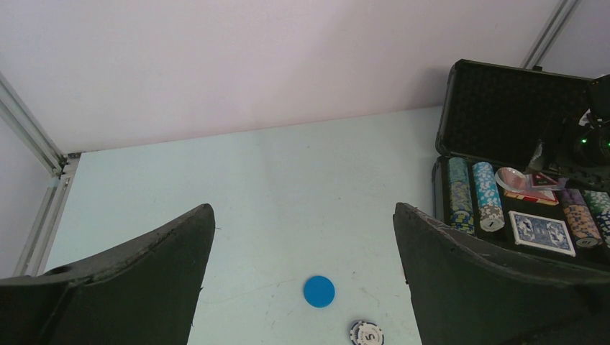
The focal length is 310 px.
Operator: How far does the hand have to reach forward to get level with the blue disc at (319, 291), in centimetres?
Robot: 8.8 cm along the approach axis.
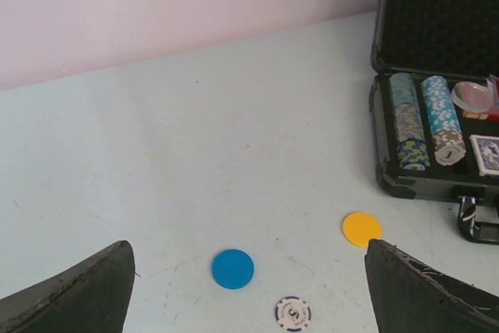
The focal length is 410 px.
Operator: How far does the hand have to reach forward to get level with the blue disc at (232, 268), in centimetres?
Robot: 16.6 cm along the approach axis.
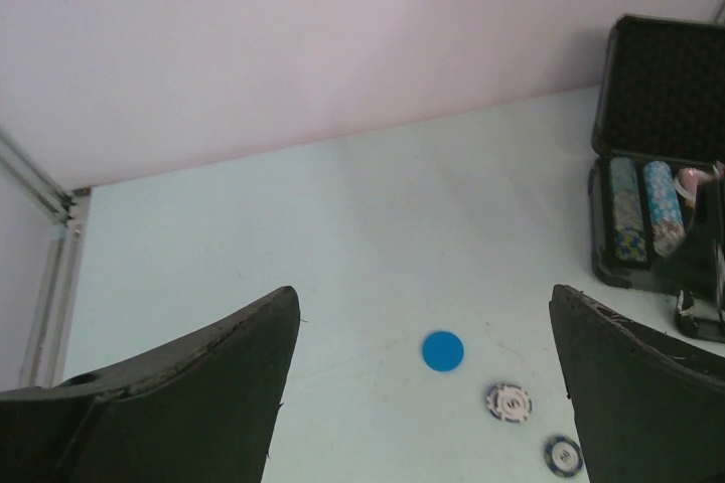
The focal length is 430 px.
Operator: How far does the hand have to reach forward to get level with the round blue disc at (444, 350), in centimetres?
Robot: 15.1 cm along the approach axis.
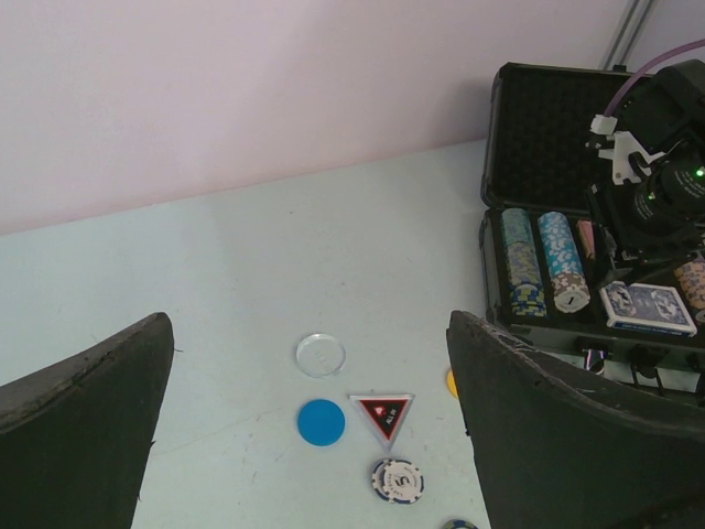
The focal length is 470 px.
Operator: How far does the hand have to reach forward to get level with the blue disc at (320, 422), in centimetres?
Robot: 10.9 cm along the approach axis.
